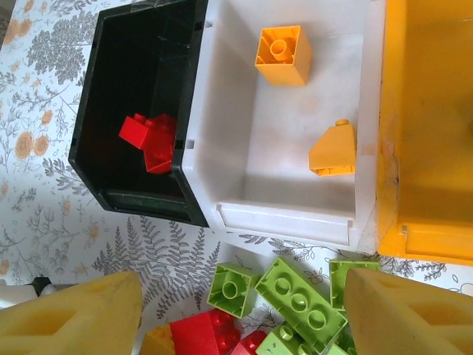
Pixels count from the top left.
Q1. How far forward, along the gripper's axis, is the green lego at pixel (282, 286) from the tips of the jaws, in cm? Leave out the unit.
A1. 10.9

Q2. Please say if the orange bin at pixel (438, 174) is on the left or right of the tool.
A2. right

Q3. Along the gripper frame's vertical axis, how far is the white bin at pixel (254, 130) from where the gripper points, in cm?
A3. 2.2 down

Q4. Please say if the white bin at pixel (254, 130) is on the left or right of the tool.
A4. right

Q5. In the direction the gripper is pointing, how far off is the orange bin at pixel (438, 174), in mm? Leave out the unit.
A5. 119

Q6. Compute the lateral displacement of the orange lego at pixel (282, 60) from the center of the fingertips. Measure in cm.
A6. 3.4 to the right

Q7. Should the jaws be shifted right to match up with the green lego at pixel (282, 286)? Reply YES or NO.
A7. YES.

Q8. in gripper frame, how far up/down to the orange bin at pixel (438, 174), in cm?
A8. 2.6 down

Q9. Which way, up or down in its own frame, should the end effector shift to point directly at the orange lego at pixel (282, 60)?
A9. up

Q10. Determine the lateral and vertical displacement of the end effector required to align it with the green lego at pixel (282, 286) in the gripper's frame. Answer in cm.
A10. 3.3 to the right, 11.4 down

